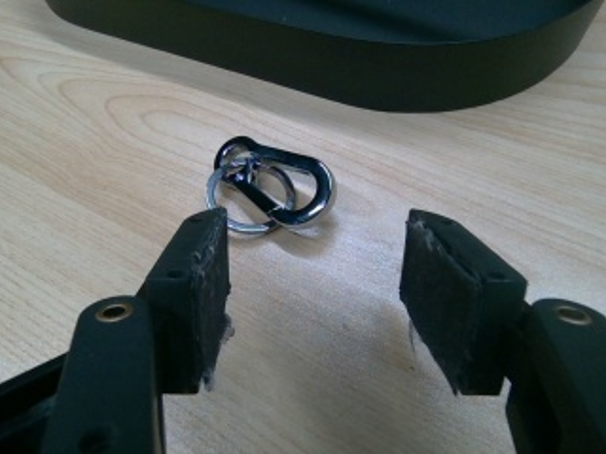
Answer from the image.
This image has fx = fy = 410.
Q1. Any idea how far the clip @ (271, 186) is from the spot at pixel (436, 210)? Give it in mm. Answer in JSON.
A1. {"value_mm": 56}

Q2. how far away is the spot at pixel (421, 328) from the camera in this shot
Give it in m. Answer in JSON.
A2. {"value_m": 0.102}

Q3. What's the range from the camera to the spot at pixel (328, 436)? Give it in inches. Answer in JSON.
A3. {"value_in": 4.1}

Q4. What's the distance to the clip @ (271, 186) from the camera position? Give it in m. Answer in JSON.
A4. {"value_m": 0.145}

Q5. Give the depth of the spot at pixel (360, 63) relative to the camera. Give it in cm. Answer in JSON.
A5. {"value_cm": 14.4}

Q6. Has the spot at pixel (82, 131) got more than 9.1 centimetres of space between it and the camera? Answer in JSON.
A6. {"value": true}

